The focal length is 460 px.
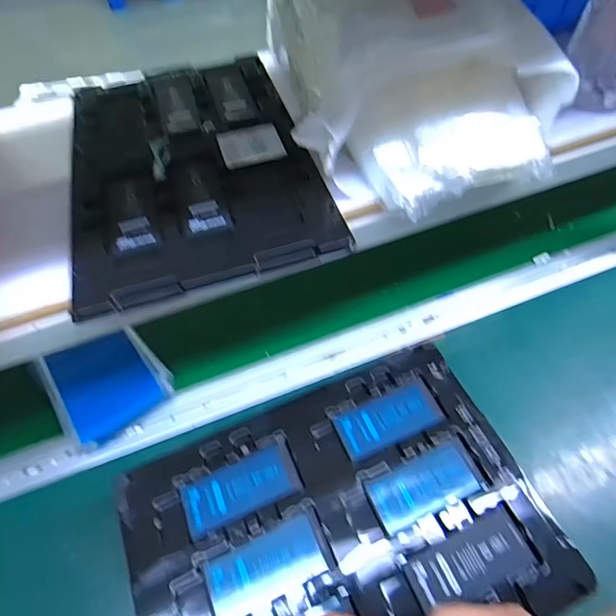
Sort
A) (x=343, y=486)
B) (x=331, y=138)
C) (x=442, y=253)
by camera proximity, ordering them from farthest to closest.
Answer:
(x=442, y=253), (x=343, y=486), (x=331, y=138)

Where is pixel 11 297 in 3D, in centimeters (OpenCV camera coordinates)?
(-23.5, -1.0, 35.4)

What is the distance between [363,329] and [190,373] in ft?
0.757

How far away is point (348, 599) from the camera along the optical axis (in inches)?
15.06

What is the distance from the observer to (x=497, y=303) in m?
0.623

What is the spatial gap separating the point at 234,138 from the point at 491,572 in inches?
17.22

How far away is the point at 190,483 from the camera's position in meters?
0.423

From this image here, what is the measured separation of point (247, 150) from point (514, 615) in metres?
0.409

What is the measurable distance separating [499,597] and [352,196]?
0.338 metres

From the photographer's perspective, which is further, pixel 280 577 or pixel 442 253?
pixel 442 253

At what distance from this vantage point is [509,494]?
42.0cm

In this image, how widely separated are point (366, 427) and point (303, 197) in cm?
22.4

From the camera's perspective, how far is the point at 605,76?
1.403ft

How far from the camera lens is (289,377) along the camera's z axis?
1.873 feet

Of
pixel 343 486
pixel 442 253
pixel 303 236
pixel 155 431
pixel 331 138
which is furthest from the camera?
pixel 442 253

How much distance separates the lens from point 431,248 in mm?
643

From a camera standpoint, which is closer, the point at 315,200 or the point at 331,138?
the point at 331,138

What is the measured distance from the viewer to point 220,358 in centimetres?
60.8

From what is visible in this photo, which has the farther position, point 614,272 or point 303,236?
point 614,272

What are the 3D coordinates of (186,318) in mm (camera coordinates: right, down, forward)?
(-162, 10, 603)

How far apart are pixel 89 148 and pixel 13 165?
71 mm

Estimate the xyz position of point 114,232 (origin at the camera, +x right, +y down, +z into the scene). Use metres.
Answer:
(-0.169, -0.067, 0.384)

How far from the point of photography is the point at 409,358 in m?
0.479
